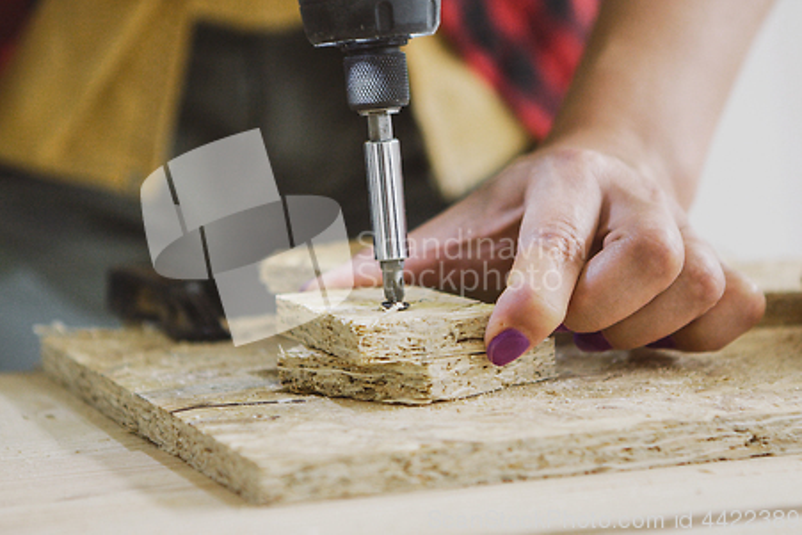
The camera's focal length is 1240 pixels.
Give an estimate of the overall length of the particle board block at pixel [409, 375].
A: 8 centimeters
B: 4 centimeters
Answer:
A: 8 centimeters
please estimate depth for the particle board block at pixel [409, 375]
A: 37 centimeters
B: 64 centimeters
Answer:
A: 37 centimeters
